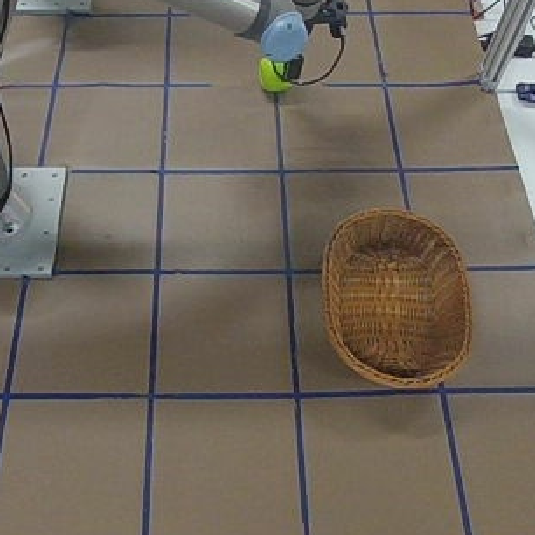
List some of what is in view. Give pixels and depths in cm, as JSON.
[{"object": "small blue device", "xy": [528, 91], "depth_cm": 149.0}, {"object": "wicker basket", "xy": [397, 296], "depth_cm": 112.8}]
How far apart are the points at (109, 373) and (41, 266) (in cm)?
25.2
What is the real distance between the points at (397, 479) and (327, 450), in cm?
11.4
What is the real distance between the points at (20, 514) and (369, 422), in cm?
55.9
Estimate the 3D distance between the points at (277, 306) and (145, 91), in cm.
59.6
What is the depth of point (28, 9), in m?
1.533
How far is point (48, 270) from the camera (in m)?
1.181
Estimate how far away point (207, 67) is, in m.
1.449
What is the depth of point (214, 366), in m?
1.087
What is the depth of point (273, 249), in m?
1.202
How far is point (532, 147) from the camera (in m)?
1.424
